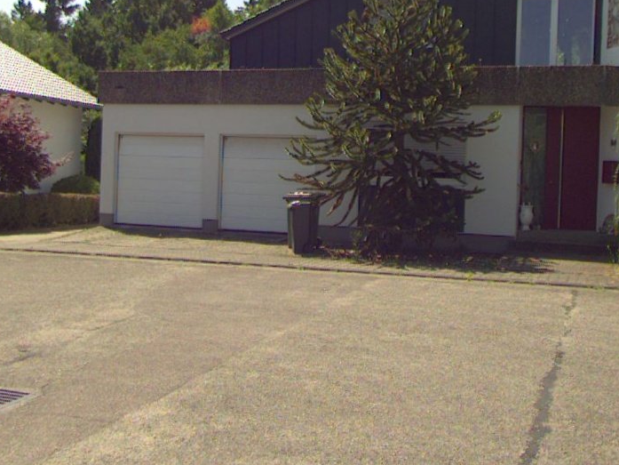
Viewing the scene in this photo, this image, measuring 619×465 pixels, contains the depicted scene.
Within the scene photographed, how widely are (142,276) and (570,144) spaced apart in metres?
10.7

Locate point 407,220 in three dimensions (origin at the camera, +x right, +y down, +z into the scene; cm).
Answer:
(173, -23, 1591)

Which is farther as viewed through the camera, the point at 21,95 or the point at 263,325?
the point at 21,95

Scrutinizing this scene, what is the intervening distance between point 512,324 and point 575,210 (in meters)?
10.5

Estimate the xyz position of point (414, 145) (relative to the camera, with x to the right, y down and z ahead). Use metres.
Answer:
(2.10, -1.71, 17.90)

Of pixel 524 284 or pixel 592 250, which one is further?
pixel 592 250

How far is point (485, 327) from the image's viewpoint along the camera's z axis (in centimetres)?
863

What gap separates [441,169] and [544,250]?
3.08m

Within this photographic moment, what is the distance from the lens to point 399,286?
11.5 meters

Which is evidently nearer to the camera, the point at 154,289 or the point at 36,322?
the point at 36,322

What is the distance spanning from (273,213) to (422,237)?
13.9ft

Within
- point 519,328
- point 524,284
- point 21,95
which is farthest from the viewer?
point 21,95

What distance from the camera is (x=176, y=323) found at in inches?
327

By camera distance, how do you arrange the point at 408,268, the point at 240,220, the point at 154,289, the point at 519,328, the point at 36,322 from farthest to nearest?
the point at 240,220 → the point at 408,268 → the point at 154,289 → the point at 519,328 → the point at 36,322

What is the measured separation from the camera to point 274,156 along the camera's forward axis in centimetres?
1949

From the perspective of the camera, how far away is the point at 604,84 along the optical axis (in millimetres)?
17225

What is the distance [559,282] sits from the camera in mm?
12571

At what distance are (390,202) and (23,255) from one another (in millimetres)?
6857

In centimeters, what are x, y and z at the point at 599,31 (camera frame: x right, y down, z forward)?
(597, -402, 1846)

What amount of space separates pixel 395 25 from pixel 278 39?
4.35 metres

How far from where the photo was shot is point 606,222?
1783cm

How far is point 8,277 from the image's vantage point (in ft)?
35.4

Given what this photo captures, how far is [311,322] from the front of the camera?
873 centimetres
